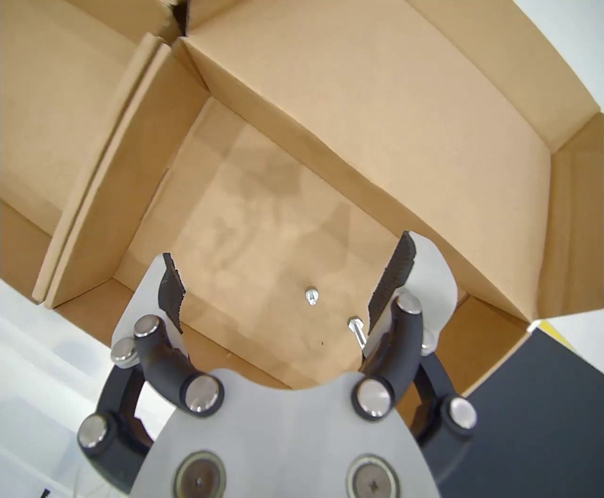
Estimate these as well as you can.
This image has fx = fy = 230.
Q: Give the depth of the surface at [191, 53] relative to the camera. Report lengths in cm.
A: 13.3 cm
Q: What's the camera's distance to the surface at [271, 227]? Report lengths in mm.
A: 212 mm
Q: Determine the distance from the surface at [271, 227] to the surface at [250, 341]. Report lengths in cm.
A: 12.6 cm
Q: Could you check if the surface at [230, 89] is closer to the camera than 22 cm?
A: yes
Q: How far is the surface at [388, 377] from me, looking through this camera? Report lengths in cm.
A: 6.2 cm
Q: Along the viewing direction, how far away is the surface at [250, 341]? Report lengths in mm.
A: 241 mm
